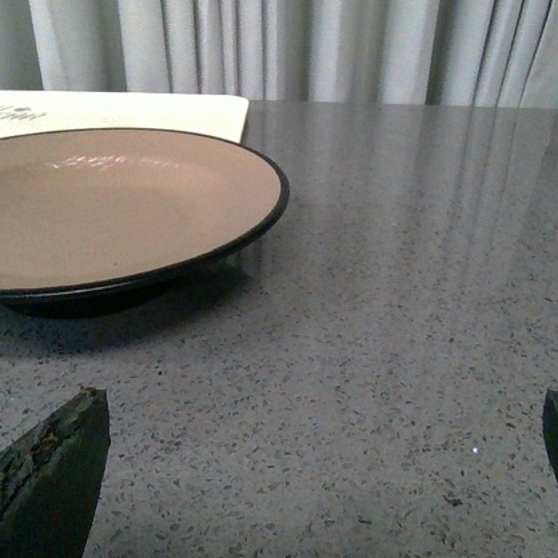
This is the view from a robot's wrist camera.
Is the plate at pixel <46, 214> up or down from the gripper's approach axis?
Shift down.

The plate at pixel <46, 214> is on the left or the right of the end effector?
Left.

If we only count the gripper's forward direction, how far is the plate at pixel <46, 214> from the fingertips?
The plate at pixel <46, 214> is 0.209 m ahead.

